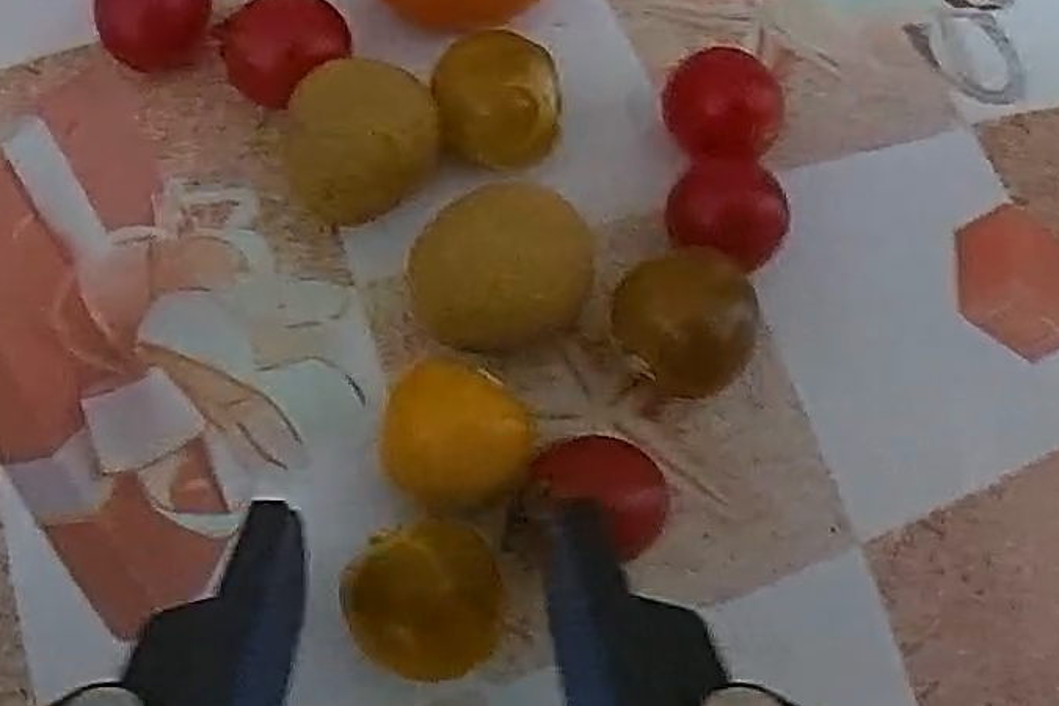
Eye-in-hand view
Q1. If the red ball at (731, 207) were shoved to the left across the picture, would it head toward the middle or the edge?
A) the middle
B) the edge
A1. A)

Q2. Suppose you stand behind the camera facing the same way. Which shoulder, right or left, is the red ball closer to?
A) left
B) right
A2. B)

Q3. Which is horizontally closer to the image's right edge, the yellow fruit at (454, 435) or the red tomato at (724, 94)?
A) the yellow fruit
B) the red tomato
A3. B)

Q4. Which direction, left or right in the image, do you nudge the red tomato at (724, 94) to move it farther from the yellow fruit at (454, 435)?
A) left
B) right
A4. B)

